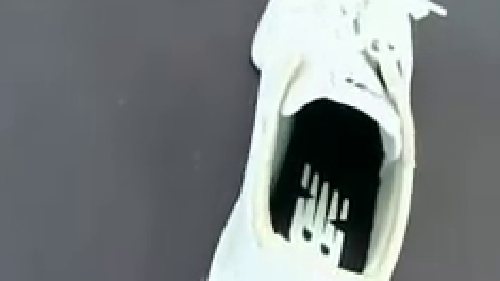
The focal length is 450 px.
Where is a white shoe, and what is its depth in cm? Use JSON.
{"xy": [290, 279], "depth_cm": 17.5}
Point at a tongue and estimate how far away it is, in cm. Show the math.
Position in the image: (356, 86)
Opposite edges: (298, 74), (398, 117)
Size in the image = √((398 − 298)² + (117 − 74)²) = 109 px
True size ≈ 4.8 cm
Depth = focal length × true size ÷ size in the image = 450 × 4.8 ÷ 109 = 19.8 cm
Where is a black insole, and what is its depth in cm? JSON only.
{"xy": [337, 141], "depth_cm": 25.6}
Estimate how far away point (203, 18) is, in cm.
31.9
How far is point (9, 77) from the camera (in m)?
0.289
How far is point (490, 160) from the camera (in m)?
0.311
